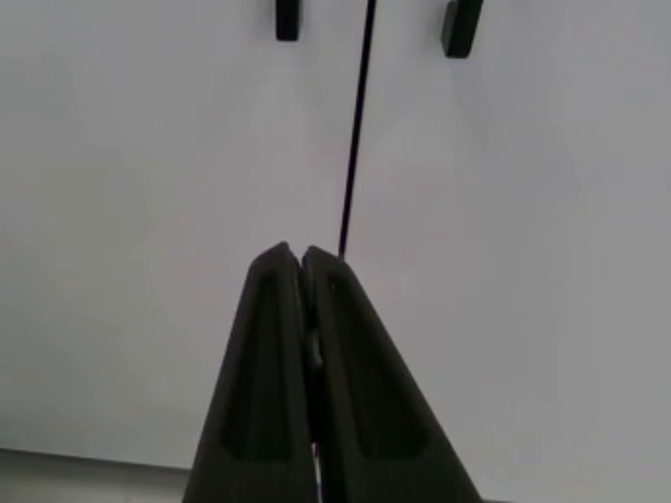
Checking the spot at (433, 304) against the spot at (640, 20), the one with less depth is the spot at (640, 20).
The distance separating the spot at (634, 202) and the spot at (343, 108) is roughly 191 millimeters.
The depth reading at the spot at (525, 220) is 418 millimeters.
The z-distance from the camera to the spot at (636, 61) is 346 millimeters.
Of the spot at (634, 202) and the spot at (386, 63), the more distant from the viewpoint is the spot at (634, 202).
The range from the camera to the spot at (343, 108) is 361 millimeters.
